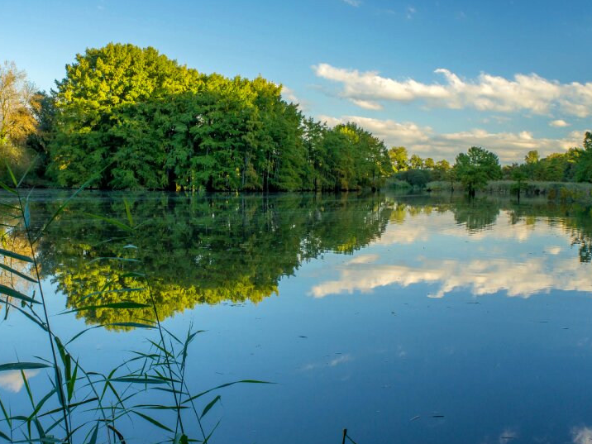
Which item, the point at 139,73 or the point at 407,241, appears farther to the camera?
the point at 139,73

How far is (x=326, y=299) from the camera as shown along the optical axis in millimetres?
5821

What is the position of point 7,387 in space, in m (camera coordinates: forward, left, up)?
(3.23, 1.97, -1.12)

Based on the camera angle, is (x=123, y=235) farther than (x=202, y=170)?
No

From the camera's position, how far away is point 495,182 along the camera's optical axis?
55.3 metres

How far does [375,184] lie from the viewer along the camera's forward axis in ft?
221

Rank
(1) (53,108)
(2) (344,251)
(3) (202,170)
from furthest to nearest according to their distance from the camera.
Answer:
(1) (53,108) → (3) (202,170) → (2) (344,251)

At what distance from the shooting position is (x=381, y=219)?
57.7 ft

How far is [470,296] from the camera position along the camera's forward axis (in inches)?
246

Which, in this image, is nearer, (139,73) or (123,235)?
(123,235)

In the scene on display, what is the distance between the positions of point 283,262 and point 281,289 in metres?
1.85

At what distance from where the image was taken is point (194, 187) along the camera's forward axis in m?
36.6

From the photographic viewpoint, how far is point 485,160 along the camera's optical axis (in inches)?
2164

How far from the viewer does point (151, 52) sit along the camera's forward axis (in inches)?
1507

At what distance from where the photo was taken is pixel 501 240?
12048mm

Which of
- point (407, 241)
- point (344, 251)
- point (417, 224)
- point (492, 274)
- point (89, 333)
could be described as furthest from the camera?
point (417, 224)

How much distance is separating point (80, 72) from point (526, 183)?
40009 mm

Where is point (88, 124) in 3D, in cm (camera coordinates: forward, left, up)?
(3599, 1540, 723)

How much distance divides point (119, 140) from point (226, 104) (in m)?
8.67

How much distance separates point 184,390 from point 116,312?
1888mm

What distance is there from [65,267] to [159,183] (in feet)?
105

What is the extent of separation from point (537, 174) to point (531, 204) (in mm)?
40338

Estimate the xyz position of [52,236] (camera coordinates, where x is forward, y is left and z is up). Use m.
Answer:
(10.36, 5.24, -0.32)
